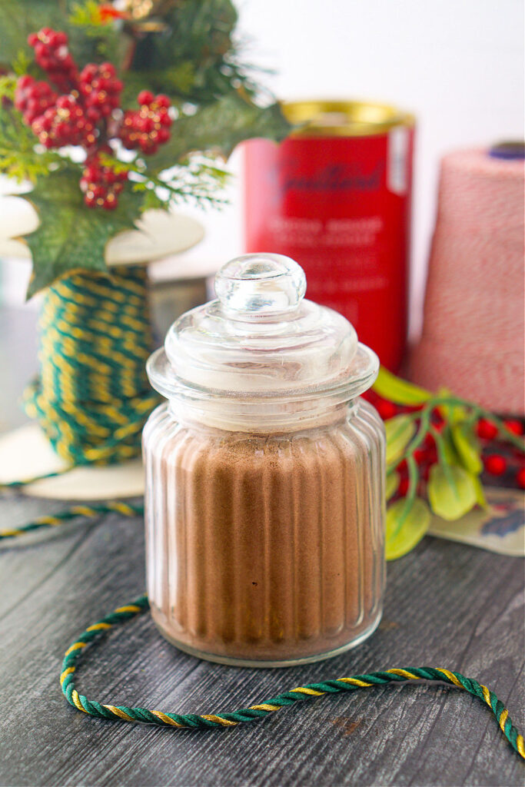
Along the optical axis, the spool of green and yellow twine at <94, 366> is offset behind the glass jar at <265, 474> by 124 millimetres.
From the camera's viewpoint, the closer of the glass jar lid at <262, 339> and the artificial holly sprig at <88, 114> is the glass jar lid.
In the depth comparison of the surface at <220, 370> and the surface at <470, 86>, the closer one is the surface at <220, 370>.
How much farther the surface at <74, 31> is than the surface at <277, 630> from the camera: 94 millimetres.
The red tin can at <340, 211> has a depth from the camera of 567 millimetres.
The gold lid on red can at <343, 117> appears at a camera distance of 594 millimetres.
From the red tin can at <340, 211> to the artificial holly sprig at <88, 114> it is 135 millimetres.
